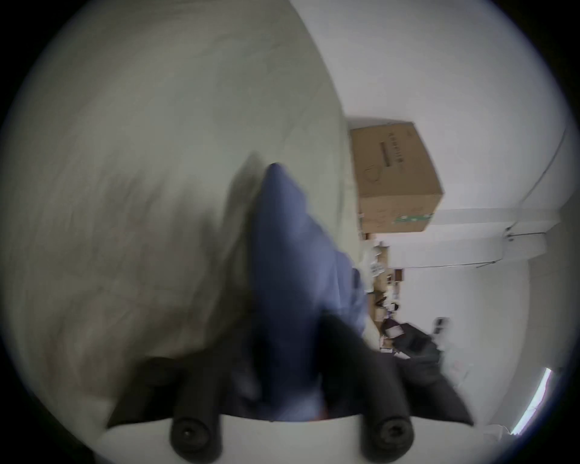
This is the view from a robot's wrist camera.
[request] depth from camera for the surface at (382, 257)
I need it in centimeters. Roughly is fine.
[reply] Around 165 cm.
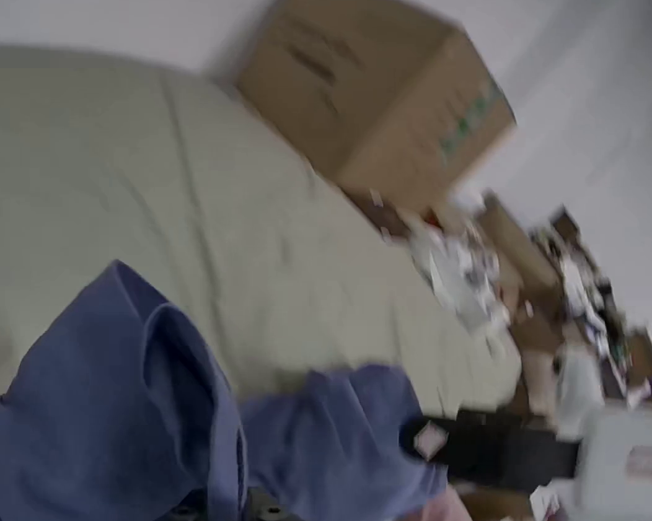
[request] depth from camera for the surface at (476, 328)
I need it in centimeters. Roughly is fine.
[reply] Around 76 cm.
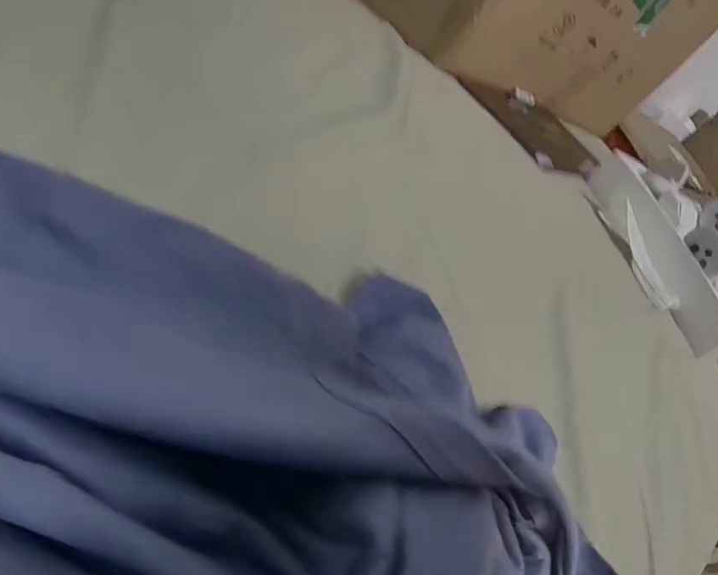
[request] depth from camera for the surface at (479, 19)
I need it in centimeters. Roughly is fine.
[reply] Around 54 cm.
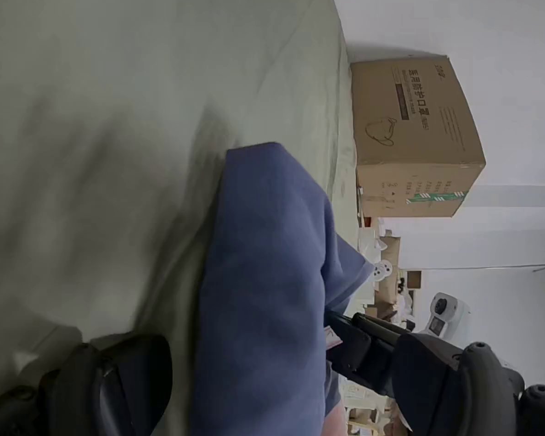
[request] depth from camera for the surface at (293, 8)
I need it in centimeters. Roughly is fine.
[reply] Around 26 cm.
